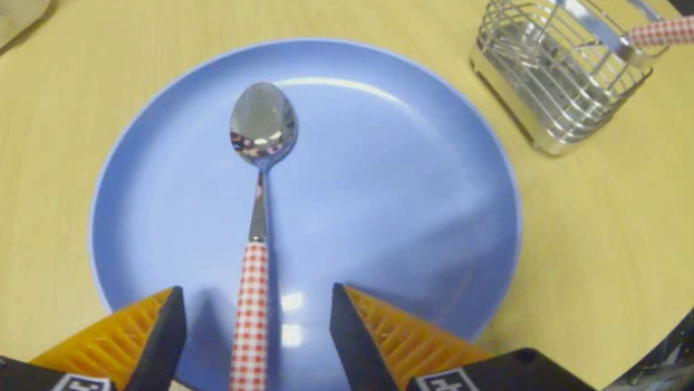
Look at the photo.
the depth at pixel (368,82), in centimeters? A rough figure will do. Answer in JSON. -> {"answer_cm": 20}
